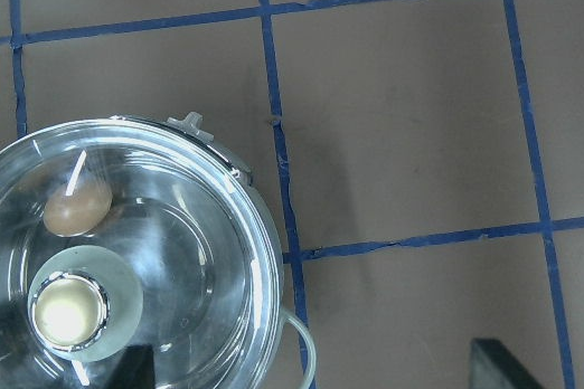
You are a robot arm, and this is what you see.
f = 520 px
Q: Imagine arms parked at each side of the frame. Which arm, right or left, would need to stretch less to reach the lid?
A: Left.
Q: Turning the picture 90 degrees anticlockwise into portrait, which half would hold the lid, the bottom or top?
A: Bottom.
